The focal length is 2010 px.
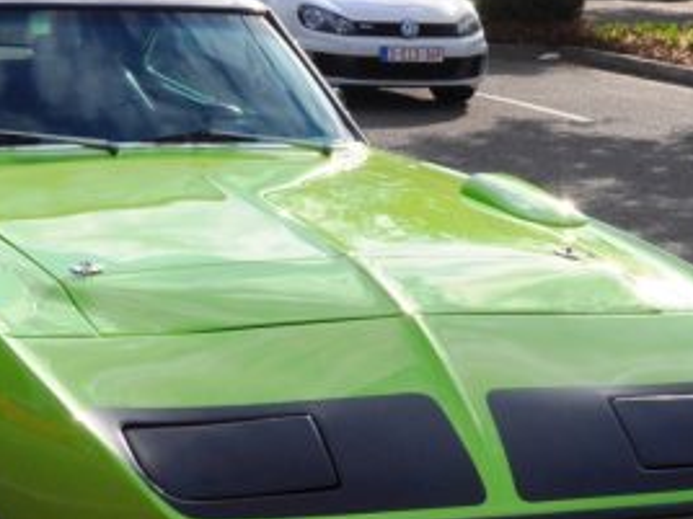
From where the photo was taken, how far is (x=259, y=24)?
226 inches

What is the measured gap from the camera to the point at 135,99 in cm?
532

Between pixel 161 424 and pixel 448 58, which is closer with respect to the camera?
pixel 161 424

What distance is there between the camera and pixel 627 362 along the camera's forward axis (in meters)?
3.88

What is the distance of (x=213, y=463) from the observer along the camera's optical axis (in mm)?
3440

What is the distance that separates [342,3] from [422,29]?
625mm

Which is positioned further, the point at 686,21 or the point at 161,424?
the point at 686,21

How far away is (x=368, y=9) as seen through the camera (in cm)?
1495

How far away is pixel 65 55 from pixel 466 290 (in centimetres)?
170

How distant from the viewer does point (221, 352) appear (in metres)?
3.66

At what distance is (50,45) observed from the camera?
5308 millimetres

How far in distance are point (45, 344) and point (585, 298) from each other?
1153mm

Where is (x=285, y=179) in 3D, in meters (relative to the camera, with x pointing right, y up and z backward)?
(-0.15, 0.20, -4.96)

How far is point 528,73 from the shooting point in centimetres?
1830

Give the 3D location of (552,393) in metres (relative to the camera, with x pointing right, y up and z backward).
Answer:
(0.38, -0.25, -3.73)

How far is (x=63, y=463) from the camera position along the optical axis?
343cm

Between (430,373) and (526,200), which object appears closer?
(430,373)

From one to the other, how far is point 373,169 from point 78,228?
1180 mm

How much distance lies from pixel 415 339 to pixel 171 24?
78.6 inches

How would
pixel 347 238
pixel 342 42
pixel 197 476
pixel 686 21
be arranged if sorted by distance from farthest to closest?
1. pixel 686 21
2. pixel 342 42
3. pixel 347 238
4. pixel 197 476

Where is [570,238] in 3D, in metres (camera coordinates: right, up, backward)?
(0.51, 0.05, -4.68)

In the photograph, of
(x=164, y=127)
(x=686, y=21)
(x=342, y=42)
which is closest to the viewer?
(x=164, y=127)

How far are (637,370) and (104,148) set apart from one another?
1.78 meters
